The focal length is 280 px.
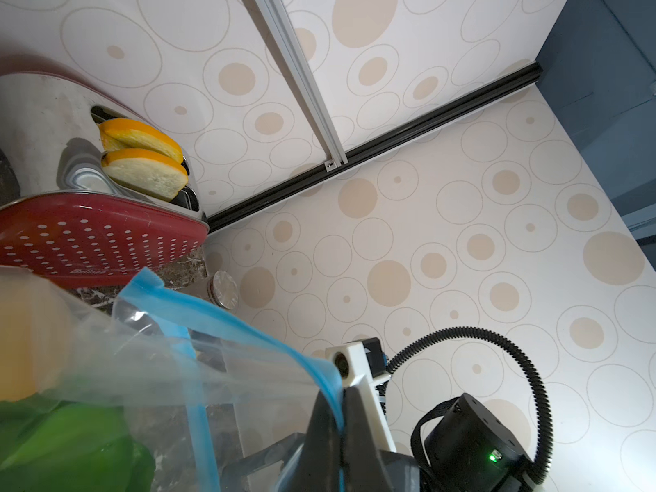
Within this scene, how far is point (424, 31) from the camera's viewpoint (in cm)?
48.7

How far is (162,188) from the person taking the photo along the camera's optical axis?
38.9 cm

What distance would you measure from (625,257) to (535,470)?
57.2 centimetres

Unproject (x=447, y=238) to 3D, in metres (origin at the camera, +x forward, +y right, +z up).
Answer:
(0.648, 0.286, 0.016)

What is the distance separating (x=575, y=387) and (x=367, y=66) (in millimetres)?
710

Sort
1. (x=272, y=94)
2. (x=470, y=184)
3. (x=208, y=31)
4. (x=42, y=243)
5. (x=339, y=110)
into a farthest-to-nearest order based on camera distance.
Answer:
(x=470, y=184), (x=339, y=110), (x=272, y=94), (x=208, y=31), (x=42, y=243)

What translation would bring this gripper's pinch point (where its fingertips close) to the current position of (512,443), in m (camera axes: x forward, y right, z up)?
(0.133, 0.154, -0.107)

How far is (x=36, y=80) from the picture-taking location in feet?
0.970

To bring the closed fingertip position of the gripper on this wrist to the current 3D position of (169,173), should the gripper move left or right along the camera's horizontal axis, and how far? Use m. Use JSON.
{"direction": "left", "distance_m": 0.210}

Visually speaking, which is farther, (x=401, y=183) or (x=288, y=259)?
(x=288, y=259)

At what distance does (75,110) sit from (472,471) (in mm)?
503

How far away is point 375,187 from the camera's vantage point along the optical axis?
722 mm

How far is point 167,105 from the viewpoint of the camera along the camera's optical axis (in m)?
0.468

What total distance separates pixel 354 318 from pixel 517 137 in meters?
0.570

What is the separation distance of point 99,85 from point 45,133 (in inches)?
6.66

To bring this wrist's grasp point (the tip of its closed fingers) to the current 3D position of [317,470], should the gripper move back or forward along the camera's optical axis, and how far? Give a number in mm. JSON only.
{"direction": "back", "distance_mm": 34}

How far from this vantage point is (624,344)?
20.32 inches

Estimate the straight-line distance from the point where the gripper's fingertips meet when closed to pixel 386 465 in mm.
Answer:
112

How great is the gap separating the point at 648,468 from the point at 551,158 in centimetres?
58.4

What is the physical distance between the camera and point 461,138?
0.684m

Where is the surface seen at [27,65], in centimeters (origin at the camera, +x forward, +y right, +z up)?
(35.7, -37.6, 21.3)

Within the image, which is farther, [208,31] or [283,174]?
[283,174]

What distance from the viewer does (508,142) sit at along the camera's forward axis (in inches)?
25.65

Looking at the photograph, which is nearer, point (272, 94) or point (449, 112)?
point (272, 94)

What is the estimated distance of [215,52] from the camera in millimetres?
415

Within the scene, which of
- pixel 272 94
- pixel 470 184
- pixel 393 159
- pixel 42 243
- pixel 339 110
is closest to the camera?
pixel 42 243

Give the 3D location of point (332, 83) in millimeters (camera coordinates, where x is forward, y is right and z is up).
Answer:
(523, 9, 289)
